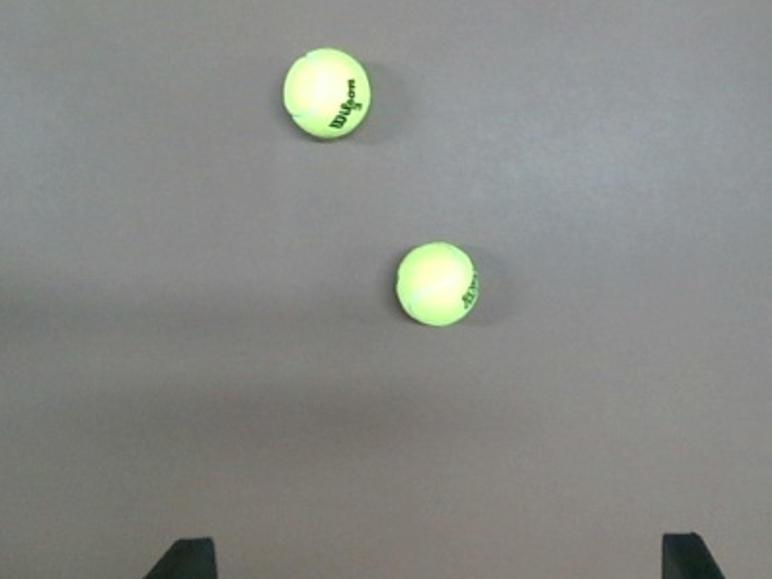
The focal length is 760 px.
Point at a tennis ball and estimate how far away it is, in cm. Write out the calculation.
Location: (326, 96)
Edge pixels: (296, 62), (358, 124)
Apparent span = √((358 − 296)² + (124 − 62)²) = 88 px
True span ≈ 6.6 cm
Depth = focal length × true span / apparent span = 760 × 6.6 / 88 = 57.0 cm
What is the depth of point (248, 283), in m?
0.646
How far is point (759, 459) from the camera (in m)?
0.690
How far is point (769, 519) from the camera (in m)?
0.696
